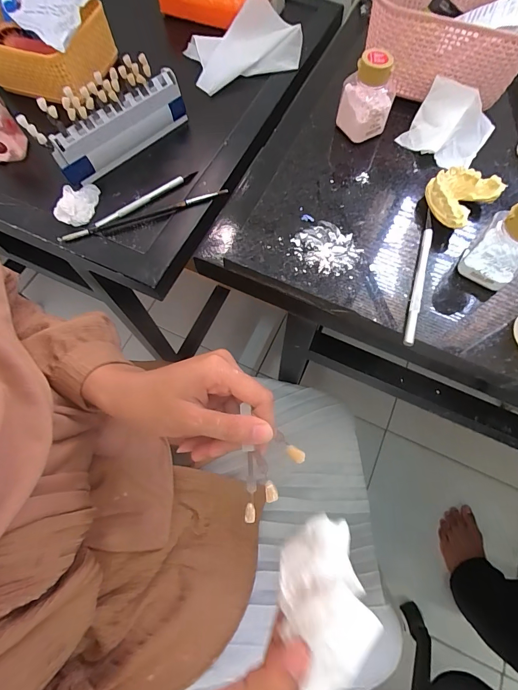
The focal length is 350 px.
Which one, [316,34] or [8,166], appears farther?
[316,34]

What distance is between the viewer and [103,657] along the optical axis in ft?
1.20

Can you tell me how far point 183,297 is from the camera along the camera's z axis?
1.02 metres

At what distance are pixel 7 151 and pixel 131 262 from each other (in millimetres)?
245

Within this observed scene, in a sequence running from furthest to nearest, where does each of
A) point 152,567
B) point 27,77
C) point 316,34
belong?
point 316,34
point 27,77
point 152,567

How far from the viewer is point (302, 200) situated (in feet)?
1.11

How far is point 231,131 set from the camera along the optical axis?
480 mm

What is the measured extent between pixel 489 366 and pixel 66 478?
342 mm

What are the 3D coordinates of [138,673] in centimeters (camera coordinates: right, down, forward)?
(-11.5, 31.7, 36.8)

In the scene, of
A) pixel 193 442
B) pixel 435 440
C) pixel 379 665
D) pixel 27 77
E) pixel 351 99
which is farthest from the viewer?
pixel 435 440

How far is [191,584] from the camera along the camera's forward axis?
1.310ft

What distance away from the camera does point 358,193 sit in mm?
339

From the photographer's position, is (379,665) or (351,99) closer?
(351,99)

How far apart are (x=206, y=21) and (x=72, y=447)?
69.0cm

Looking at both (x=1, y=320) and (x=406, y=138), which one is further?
(x=406, y=138)

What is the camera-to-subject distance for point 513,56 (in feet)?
1.02

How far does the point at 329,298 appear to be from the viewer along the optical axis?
0.975 ft

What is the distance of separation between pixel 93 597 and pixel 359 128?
483mm

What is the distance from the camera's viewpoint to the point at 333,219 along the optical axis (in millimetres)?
326

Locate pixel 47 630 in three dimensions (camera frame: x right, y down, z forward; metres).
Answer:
(-0.146, 0.198, 0.266)

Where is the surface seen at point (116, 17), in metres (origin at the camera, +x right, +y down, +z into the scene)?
(-0.370, -0.858, 0.892)

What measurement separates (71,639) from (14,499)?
14.9cm

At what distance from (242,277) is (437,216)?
189 millimetres
